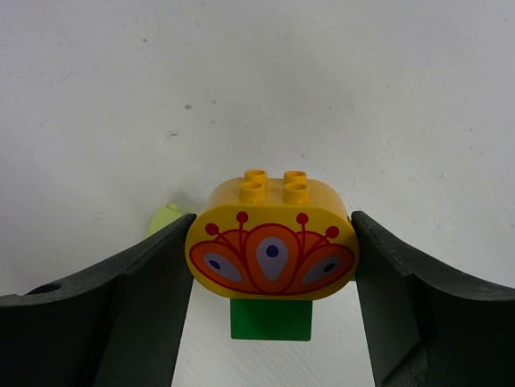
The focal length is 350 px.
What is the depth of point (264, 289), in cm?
13.1
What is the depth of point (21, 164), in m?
0.270
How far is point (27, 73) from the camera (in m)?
0.281
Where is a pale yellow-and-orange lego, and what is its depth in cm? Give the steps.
Position in the image: (270, 239)
Edges: (188, 232), (355, 236)
Size in pixels = sqrt((355 - 188)^2 + (236 - 232)^2) = 167 px
Physical size ≈ 5.9 cm
Distance from the camera = focal length * physical size / size in pixels = 350 * 5.9 / 167 = 12.4 cm
